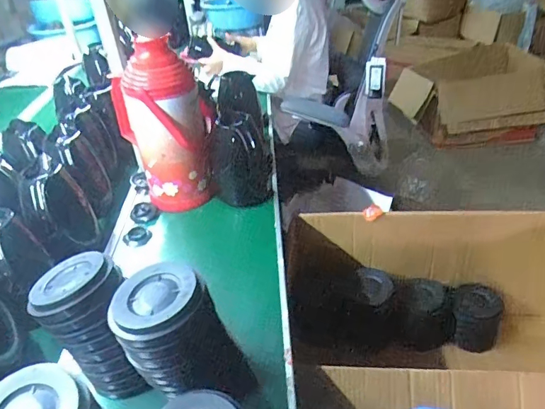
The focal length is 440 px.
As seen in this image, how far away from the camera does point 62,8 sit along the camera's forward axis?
199.2 centimetres

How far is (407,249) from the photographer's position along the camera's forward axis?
1.075 meters

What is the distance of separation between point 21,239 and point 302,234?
1.964ft

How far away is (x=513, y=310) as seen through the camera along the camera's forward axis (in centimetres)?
114.9

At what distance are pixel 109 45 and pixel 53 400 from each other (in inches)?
28.77

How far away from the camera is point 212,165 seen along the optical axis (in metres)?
0.989

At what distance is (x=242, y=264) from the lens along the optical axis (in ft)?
3.555

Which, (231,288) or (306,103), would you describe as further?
(306,103)

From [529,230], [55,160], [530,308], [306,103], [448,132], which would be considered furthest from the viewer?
[448,132]

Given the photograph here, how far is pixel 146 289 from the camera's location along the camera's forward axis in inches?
22.18

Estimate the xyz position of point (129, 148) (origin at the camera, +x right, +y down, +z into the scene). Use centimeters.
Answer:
(-37.7, -14.8, 115.0)

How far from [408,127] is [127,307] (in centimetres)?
190.3

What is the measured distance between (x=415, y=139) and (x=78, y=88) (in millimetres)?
1630

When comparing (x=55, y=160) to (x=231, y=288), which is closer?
(x=55, y=160)

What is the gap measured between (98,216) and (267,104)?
742mm

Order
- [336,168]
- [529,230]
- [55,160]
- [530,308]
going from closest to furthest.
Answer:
1. [55,160]
2. [529,230]
3. [530,308]
4. [336,168]

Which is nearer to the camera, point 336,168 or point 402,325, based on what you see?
point 402,325

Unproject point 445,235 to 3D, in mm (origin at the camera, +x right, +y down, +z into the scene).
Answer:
(410, 73, 1038)

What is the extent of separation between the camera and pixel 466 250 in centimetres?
105.8

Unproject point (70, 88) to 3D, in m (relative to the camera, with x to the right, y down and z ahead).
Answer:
(-0.558, -0.321, 1.208)

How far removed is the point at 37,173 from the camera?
844mm

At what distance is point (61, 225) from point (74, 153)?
0.184 meters

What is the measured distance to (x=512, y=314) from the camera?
1.154 m
